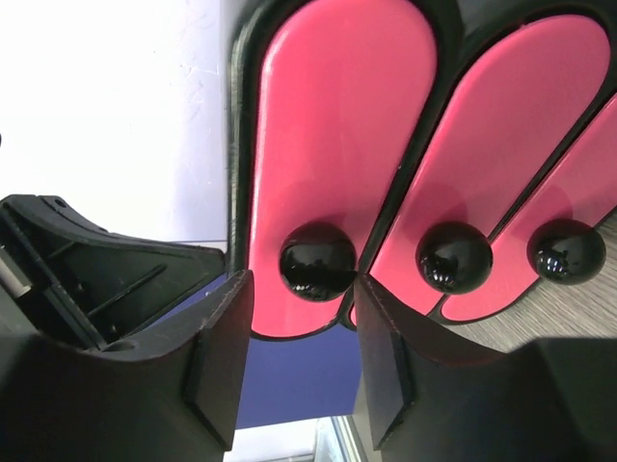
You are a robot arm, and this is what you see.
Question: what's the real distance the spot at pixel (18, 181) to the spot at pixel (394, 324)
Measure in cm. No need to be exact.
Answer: 52cm

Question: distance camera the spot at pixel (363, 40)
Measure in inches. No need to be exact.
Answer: 4in

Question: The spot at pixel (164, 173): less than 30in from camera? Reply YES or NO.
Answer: YES

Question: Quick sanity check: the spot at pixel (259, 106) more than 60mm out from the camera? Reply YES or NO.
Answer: YES

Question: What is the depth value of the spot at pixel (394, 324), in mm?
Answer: 88mm

